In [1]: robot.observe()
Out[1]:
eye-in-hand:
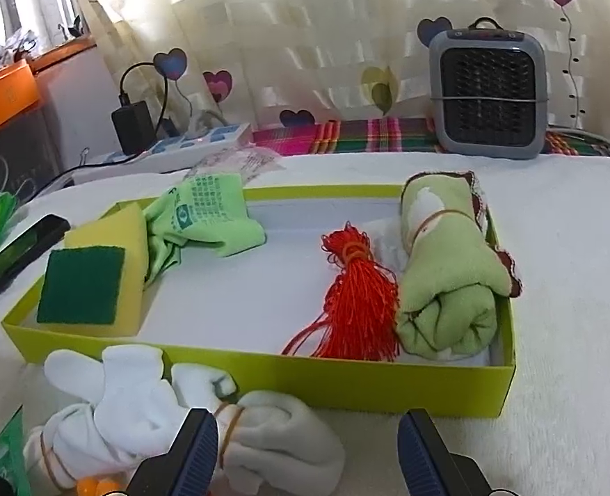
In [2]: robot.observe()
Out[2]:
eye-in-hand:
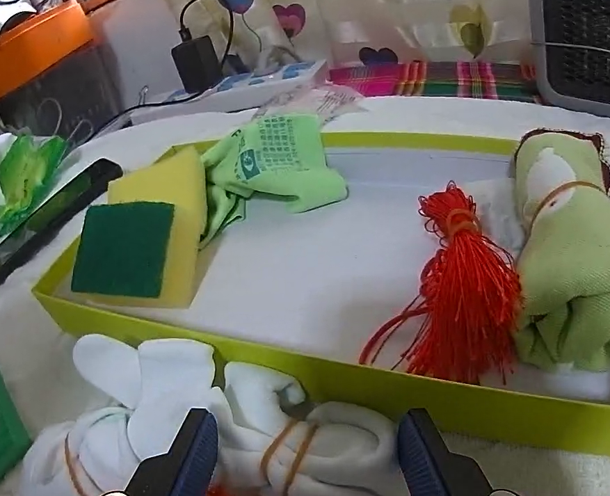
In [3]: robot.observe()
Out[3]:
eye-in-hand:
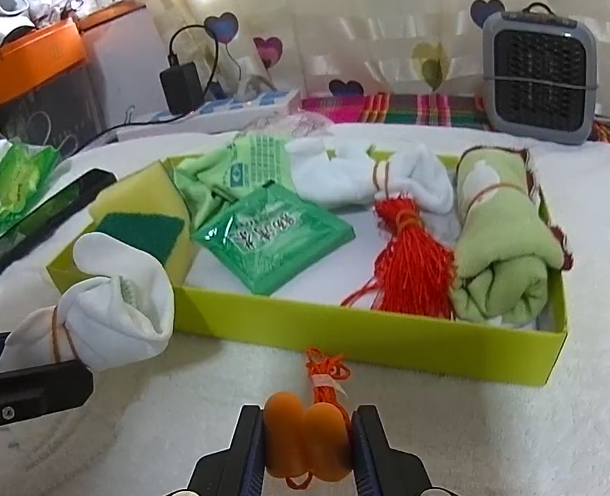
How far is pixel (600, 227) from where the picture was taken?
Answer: The depth is 0.241 meters.
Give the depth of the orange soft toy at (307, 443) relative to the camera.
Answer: I'd estimate 0.102 meters.
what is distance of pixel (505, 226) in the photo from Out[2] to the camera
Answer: The depth is 0.182 meters.
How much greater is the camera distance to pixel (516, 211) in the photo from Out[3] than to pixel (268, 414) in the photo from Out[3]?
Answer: Approximately 0.068 meters.
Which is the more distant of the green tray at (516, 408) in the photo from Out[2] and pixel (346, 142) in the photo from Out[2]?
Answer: Pixel (346, 142) in the photo from Out[2], I'd say.
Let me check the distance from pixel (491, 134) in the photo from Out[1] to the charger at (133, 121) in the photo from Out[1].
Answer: I'd say 0.429 meters.
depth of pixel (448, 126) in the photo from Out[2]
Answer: Estimated at 0.308 meters.
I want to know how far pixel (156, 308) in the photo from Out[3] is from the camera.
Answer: About 0.157 meters.
